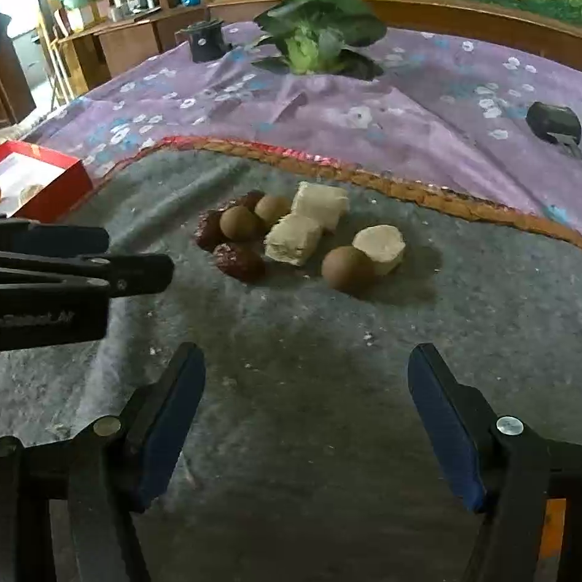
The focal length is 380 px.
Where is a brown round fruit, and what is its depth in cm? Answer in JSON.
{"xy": [349, 271], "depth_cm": 18.5}
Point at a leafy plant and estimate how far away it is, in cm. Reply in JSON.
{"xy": [321, 18], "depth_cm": 37.0}
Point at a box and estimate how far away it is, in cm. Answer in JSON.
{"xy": [18, 165], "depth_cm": 36.9}
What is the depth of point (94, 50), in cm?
181.0
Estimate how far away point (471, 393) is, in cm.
8.3
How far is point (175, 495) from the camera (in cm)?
13.0
